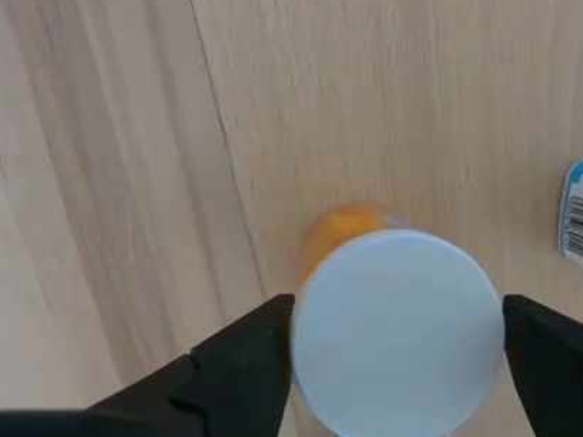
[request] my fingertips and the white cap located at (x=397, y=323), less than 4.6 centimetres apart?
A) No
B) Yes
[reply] B
